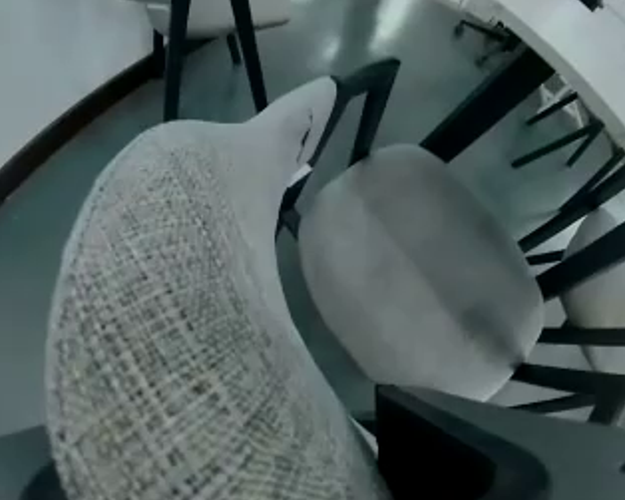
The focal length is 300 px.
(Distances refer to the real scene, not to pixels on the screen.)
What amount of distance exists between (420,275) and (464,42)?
1.903 metres

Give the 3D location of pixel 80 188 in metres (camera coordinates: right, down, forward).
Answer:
(-0.716, -0.189, 0.765)

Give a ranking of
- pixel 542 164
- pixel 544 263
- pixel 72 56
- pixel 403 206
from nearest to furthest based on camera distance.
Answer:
pixel 403 206 → pixel 72 56 → pixel 544 263 → pixel 542 164

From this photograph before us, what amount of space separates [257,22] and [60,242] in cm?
79.8

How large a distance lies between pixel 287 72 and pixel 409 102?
0.536m

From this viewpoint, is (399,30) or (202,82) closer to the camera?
(202,82)

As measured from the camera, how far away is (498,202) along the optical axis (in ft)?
3.599

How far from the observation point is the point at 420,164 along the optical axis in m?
0.508

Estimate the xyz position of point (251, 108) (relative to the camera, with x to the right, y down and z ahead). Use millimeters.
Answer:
(-216, -516, 1011)

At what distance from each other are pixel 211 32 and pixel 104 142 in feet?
1.857

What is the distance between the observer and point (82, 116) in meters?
0.796

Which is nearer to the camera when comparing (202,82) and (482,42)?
(202,82)

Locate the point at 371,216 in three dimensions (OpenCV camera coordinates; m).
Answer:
(0.091, -0.052, 0.458)

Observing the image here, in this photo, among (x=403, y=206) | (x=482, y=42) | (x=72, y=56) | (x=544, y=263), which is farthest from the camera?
(x=482, y=42)

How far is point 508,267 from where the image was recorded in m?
0.477

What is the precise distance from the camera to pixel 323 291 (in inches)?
16.67

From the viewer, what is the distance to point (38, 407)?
550mm

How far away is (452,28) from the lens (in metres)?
1.604

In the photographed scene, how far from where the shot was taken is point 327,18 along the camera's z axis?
134.3 cm

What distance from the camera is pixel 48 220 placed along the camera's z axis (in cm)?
70.9

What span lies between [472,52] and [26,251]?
2.353m

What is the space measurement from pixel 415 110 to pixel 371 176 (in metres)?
0.928

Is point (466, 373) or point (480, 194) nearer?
point (466, 373)
